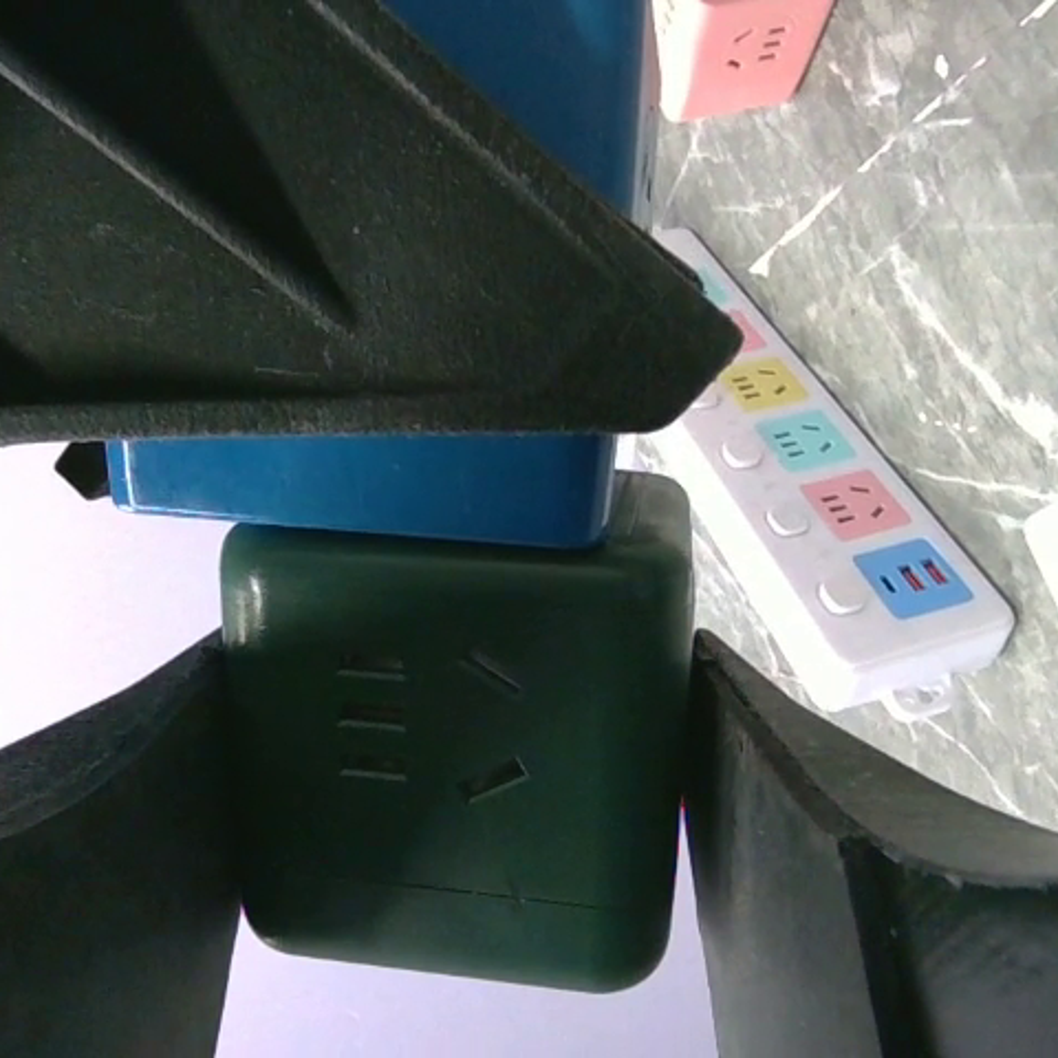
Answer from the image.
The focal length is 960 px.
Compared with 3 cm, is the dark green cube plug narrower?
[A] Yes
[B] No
B

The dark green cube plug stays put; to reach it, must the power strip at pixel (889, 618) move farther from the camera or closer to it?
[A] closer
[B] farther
A

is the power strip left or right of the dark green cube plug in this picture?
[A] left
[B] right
B

